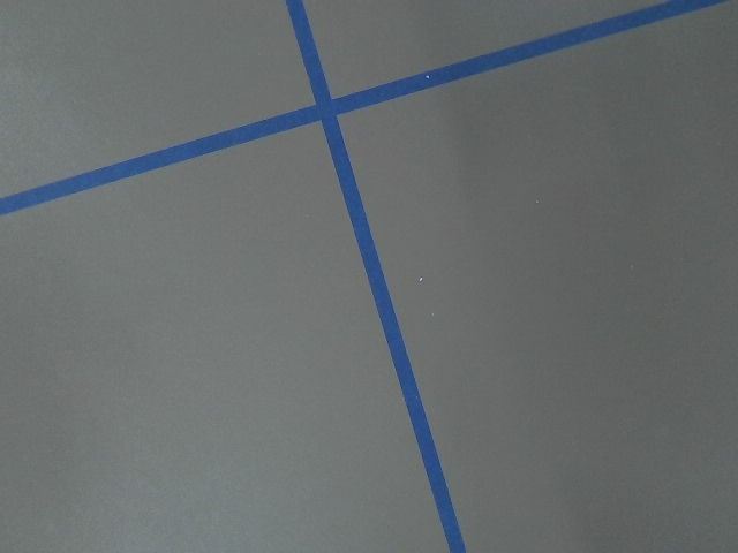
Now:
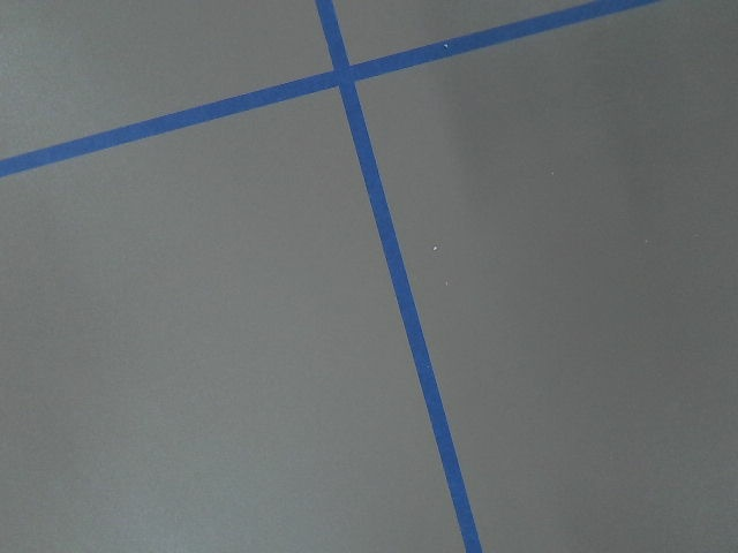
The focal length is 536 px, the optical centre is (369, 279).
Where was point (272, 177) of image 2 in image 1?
[257, 212]
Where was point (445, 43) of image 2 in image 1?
[427, 74]
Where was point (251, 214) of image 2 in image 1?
[237, 249]
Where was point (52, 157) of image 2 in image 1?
[38, 198]
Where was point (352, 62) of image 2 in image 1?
[334, 96]
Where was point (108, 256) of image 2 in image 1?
[96, 294]
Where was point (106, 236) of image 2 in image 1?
[93, 275]
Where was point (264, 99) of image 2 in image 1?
[247, 135]
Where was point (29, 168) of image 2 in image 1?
[15, 210]
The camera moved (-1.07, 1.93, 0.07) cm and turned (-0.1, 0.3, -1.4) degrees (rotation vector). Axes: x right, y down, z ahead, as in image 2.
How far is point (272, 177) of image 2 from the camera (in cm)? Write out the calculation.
In image 1: (257, 212)
Lens distortion: small
Without the rotation = (257, 212) rotated by (0.1, -0.3, 1.4) degrees = (256, 208)
Parallax in y = 208 - 177 = 31 px
Pixels from centre = 208 - 279 = -71 px
Depth = (focal length * move down - pixels from centre * move ahead) / parallax = (536 * 1.93 - (-71) * 0.07) / 31 = (1034.48 - (-4.97)) / 31 = 1039.45 / 31 = 33.5 cm
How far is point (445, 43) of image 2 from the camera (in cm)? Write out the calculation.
In image 1: (427, 74)
Lens distortion: small
Without the rotation = (427, 74) rotated by (0.1, -0.3, 1.4) degrees = (429, 74)
Parallax in y = 74 - 43 = 31 px
Pixels from centre = 74 - 279 = -205 px
Depth = (focal length * move down - pixels from centre * move ahead) / parallax = (536 * 1.93 - (-205) * 0.07) / 31 = (1034.48 - (-14.35)) / 31 = 1048.83 / 31 = 33.8 cm
